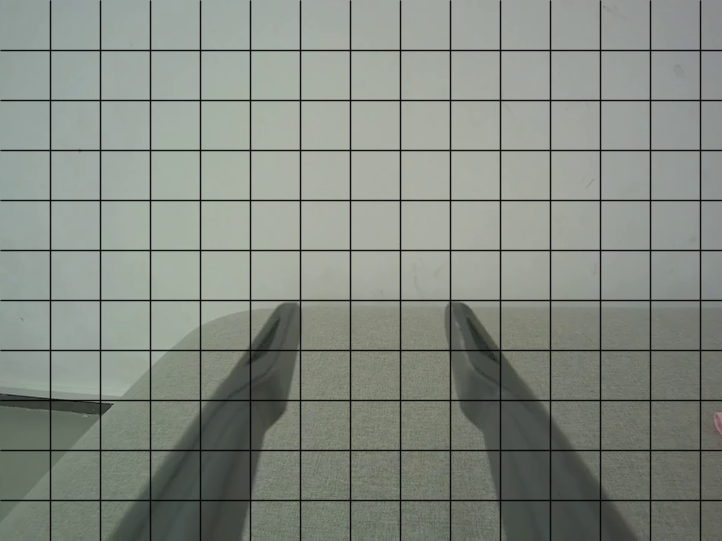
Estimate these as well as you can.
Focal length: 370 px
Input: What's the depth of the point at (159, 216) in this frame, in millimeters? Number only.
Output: 619
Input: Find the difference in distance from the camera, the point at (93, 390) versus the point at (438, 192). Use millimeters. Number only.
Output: 366
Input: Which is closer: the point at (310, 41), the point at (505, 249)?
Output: point at (310, 41)
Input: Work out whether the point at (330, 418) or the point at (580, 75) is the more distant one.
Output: point at (580, 75)
